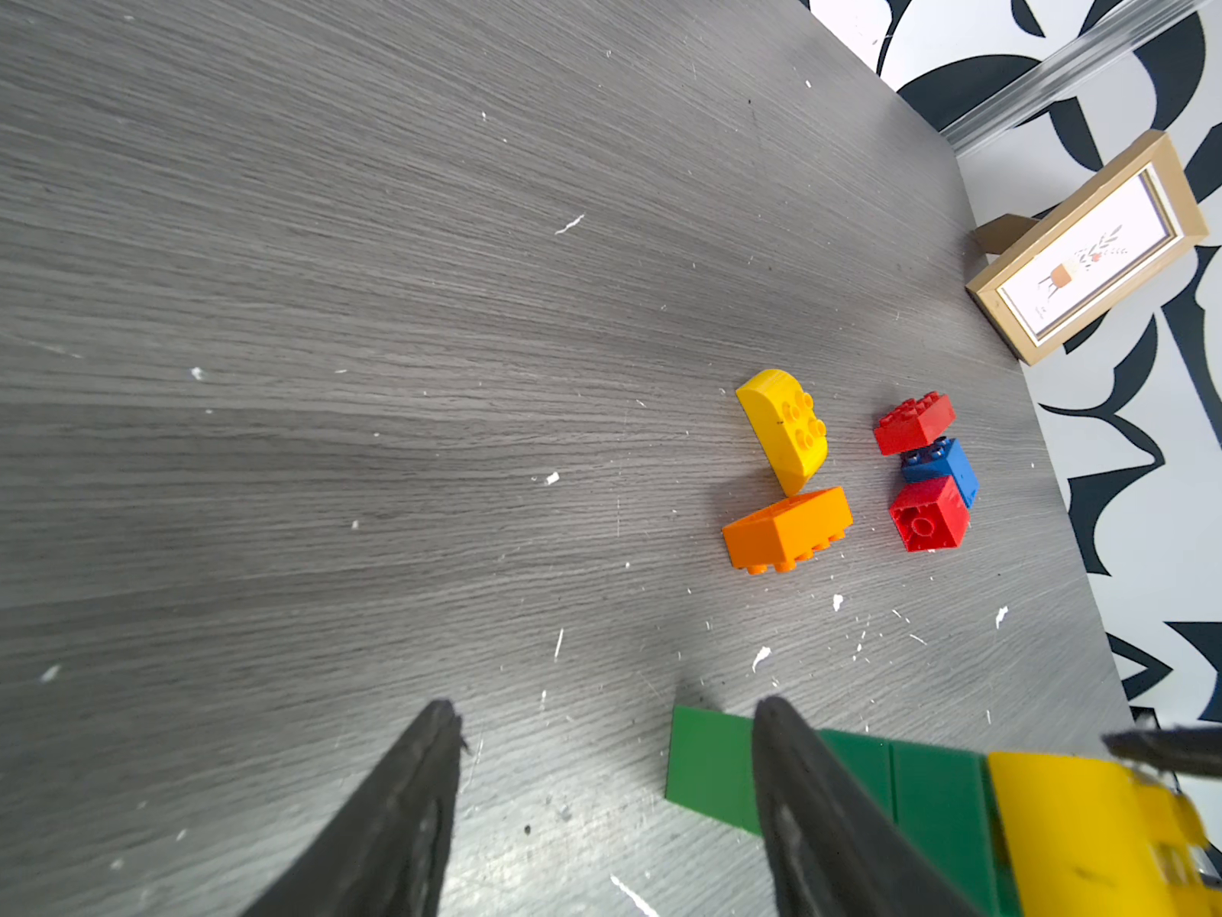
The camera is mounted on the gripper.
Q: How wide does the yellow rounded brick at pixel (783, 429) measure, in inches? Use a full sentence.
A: From the image, the width of the yellow rounded brick at pixel (783, 429) is estimated at 1.4 inches.
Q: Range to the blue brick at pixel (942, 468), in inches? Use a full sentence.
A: The image puts the blue brick at pixel (942, 468) at a depth of 14.1 inches.
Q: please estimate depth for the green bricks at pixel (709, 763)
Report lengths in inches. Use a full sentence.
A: Along the camera's viewing axis, the green bricks at pixel (709, 763) are 7.3 inches out.
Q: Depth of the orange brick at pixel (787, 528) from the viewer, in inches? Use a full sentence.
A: The distance between the lens and the orange brick at pixel (787, 528) is 9.0 inches.
